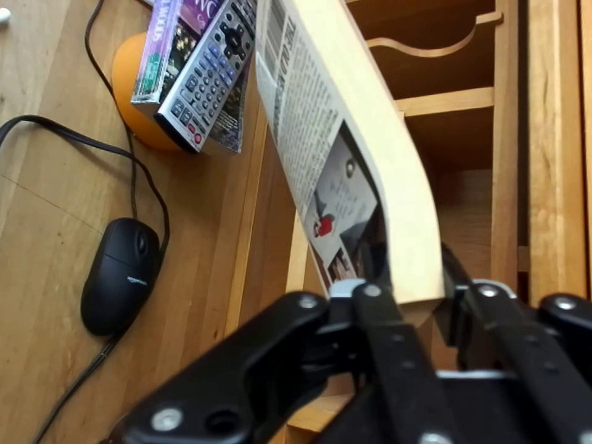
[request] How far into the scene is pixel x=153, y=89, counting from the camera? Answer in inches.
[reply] 15
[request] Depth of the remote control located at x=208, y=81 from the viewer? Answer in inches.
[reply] 16
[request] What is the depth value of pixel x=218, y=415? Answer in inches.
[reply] 3
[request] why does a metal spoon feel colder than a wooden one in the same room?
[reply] metal conducts heat away from your hand faster than wood does, so it feels colder even at the same temperature.
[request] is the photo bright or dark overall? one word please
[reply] bright
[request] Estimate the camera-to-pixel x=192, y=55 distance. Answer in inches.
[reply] 15
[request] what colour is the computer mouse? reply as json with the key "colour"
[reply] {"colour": "black"}
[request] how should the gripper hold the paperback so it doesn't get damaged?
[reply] grip it firmly enough that it won't slip, but gently enough not to bend or crease the cover and pages any further.
